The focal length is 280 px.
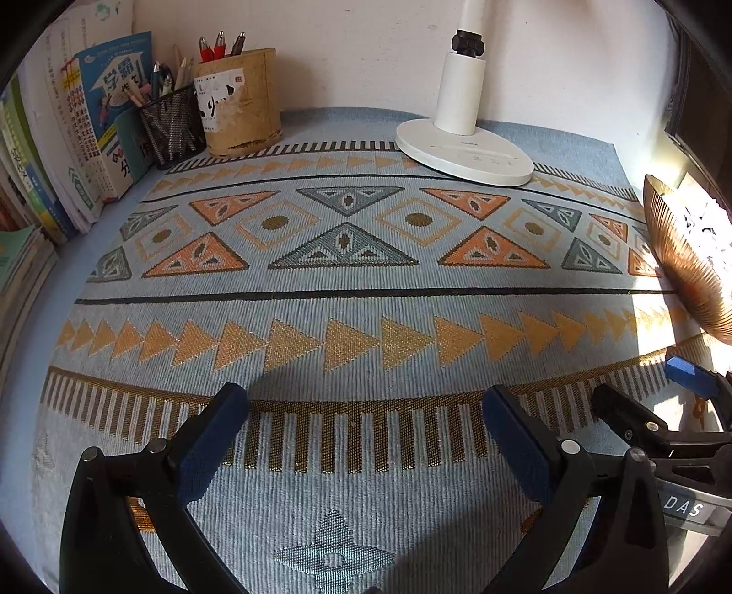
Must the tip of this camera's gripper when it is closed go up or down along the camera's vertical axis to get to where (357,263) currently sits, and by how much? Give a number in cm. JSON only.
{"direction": "up", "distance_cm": 5.8}

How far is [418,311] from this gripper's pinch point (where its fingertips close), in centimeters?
4.3

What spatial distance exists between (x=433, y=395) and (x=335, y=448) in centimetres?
4.7

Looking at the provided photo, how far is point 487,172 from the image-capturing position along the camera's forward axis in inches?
8.32

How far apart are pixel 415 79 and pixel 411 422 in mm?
377

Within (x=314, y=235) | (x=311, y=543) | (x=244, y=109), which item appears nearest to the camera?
(x=311, y=543)

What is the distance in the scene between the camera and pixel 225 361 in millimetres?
120

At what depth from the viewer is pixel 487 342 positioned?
0.130m

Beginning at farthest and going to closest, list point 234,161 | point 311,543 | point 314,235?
point 234,161
point 314,235
point 311,543

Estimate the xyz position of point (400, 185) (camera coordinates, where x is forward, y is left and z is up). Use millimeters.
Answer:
(213, -31, 98)

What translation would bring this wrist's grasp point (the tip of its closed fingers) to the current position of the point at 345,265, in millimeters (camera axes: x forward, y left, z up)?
(27, 9, 57)

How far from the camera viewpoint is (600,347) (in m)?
0.127

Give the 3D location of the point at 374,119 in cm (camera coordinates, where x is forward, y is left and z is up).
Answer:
(31.4, -1.6, 24.5)

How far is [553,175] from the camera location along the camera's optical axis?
10.37 inches

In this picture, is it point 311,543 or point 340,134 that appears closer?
point 311,543

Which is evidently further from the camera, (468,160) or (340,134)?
(340,134)

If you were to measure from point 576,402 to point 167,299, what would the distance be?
238 mm

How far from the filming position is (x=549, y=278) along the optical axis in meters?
0.158

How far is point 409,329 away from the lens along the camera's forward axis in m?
0.134

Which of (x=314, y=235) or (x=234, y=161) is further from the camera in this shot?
(x=234, y=161)

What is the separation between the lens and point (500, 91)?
0.882 ft

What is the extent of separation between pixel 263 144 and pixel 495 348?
294mm

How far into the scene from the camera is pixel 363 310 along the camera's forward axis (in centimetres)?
14.0

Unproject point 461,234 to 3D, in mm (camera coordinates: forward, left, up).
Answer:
(178, -67, 48)

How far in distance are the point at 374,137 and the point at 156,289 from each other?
0.267 metres

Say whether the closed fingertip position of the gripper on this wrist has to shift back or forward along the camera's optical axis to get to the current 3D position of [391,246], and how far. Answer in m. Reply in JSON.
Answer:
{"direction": "forward", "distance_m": 0.037}

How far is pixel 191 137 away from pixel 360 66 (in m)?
0.227
